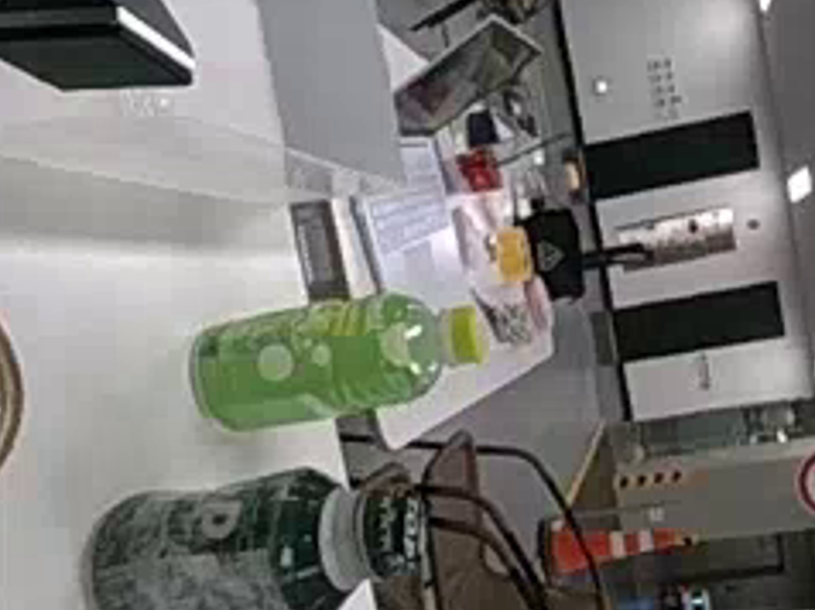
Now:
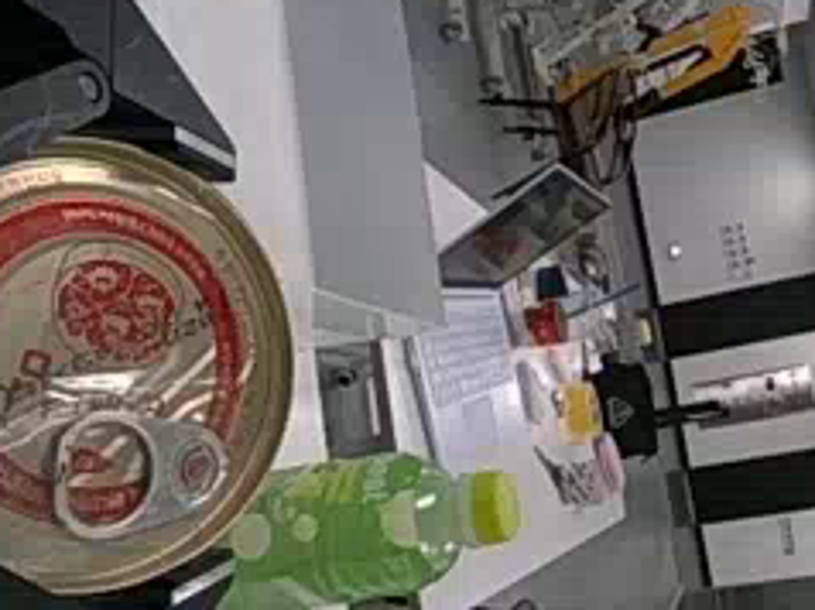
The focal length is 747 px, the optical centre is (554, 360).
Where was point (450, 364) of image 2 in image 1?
[392, 213]
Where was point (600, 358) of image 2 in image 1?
[530, 202]
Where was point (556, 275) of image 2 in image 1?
[486, 121]
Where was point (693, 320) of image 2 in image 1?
[618, 160]
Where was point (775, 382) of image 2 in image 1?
[697, 224]
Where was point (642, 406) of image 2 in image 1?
[570, 249]
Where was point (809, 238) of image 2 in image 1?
[735, 75]
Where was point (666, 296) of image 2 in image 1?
[591, 134]
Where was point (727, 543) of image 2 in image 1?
[647, 379]
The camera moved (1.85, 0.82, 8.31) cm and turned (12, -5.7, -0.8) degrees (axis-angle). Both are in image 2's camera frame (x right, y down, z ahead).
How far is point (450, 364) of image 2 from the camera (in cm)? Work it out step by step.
Same point in image 1: (392, 213)
Lens distortion: small
Corrected for the turn = (392, 213) rotated by (-12, 5.7, 0.8) degrees = (472, 371)
Shift in x = 472 − 450 = 22 px
Pixels from centre = 472 − 554 = -82 px
Depth = (focal length × move right − pixels from centre × move ahead) ÷ shift = (747 × 1.85 − (-82) × 8.31) ÷ 22 = (1381.95 − (-681.42)) ÷ 22 = 2063.37 ÷ 22 = 93.8 cm
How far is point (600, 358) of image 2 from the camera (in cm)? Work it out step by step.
Same point in image 1: (530, 202)
Lens distortion: small
Corrected for the turn = (530, 202) rotated by (-12, 5.7, 0.8) degrees = (605, 361)
Shift in x = 605 − 600 = 5 px, too small to triangulate
Estimated depth ≈ 182.7 cm
